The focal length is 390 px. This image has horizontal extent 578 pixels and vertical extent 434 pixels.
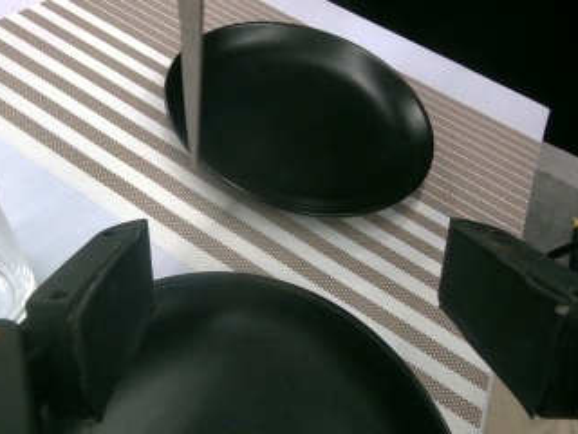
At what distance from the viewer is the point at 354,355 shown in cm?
20.0

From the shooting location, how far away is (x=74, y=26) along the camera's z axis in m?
0.327

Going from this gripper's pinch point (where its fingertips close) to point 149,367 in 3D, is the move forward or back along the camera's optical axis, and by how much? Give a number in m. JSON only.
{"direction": "forward", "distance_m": 0.063}

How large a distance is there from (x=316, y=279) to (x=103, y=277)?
0.629 feet

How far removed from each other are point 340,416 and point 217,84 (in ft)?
0.833

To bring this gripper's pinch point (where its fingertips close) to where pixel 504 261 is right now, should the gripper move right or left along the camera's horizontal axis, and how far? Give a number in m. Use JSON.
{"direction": "right", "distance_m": 0.041}

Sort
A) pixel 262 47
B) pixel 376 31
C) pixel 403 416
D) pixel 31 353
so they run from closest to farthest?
1. pixel 31 353
2. pixel 403 416
3. pixel 262 47
4. pixel 376 31

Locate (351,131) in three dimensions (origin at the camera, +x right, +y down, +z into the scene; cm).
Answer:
(5.0, -7.1, 32.7)

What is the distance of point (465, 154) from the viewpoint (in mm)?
359

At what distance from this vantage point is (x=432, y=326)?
0.255 metres

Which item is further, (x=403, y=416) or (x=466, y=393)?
(x=466, y=393)

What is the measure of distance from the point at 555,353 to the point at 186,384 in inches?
6.12

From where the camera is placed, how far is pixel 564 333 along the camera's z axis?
0.067 metres

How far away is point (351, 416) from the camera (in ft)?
0.626

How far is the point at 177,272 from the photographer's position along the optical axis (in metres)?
0.230

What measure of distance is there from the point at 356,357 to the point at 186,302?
0.292 ft

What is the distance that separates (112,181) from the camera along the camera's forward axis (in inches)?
9.90

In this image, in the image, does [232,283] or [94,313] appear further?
[232,283]

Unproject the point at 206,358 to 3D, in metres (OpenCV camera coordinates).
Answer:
(-0.040, 0.069, 0.188)

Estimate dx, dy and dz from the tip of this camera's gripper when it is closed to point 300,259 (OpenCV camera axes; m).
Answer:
(0.006, 0.020, 0.143)

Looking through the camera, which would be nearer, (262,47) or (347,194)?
(347,194)

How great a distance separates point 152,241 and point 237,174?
7.1 centimetres

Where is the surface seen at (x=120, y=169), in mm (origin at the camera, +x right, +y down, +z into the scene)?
(-115, -33, 259)

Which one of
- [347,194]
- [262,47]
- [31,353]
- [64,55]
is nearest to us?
[31,353]

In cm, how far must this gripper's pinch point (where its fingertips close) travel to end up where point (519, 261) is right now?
5.6

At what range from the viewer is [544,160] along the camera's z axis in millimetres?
1599

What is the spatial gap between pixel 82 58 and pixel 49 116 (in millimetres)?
71
